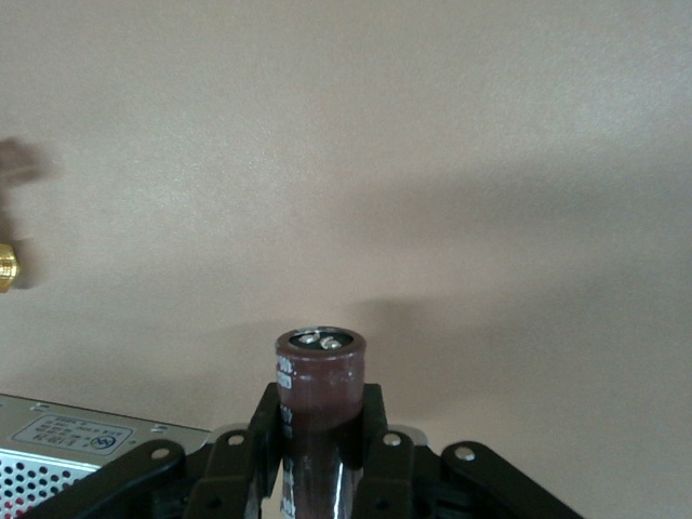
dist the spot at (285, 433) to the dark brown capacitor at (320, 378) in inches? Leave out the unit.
1.0

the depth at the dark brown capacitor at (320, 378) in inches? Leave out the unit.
4.9

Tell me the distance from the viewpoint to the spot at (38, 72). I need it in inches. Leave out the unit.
7.6

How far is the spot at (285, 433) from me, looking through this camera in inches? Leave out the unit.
5.3

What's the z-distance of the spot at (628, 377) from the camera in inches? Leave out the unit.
8.0

